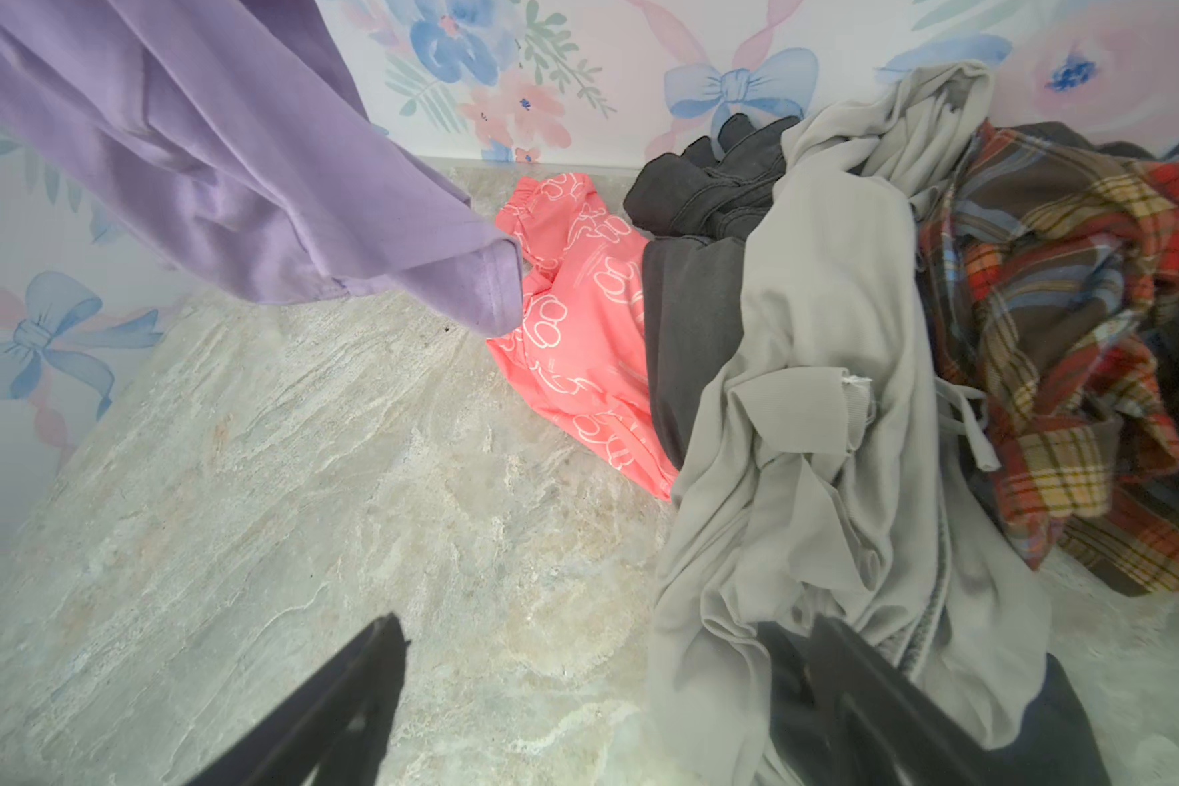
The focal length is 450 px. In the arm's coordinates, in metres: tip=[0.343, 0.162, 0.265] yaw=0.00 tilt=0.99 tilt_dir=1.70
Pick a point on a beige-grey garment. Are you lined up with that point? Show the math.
Beige-grey garment: at (904, 134)
Where the gripper would land if lowered vertically: (671, 647)
Gap right in the picture ≈ 0.217 m
Gap up in the picture ≈ 0.334 m
Picture right, in the arm's axes = (cos(yaw), sin(yaw)) = (cos(0.00), sin(0.00)) = (1.000, 0.000)
Picture up, in the arm's axes = (-sin(yaw), cos(yaw)) = (0.000, 1.000)
Move = gap right × picture right + gap up × picture up = 0.217 × (1.000, 0.000) + 0.334 × (0.000, 1.000) = (0.217, 0.334) m
Goal = tip + move = (0.343, 0.162) + (0.217, 0.334) = (0.560, 0.496) m
Length of the move = √(0.217² + 0.334²) = 0.398 m
Lined up (within 0.02 m)? 0.398 ≥ 0.02, so no
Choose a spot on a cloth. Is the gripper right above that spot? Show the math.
Cloth: at (571, 359)
Where the gripper would land if lowered vertically: (671, 647)
Gap right in the picture ≈ -0.059 m
Gap up in the picture ≈ 0.180 m
Picture right, in the arm's axes = (cos(yaw), sin(yaw)) = (cos(0.00), sin(0.00)) = (1.000, 0.000)
Picture up, in the arm's axes = (-sin(yaw), cos(yaw)) = (0.000, 1.000)
Move = gap right × picture right + gap up × picture up = -0.059 × (1.000, 0.000) + 0.180 × (0.000, 1.000) = (-0.059, 0.180) m
Goal = tip + move = (0.343, 0.162) + (-0.059, 0.180) = (0.284, 0.342) m
Length of the move = √((-0.059)² + 0.180²) = 0.189 m
Lined up (within 0.02 m)? 0.189 ≥ 0.02, so no
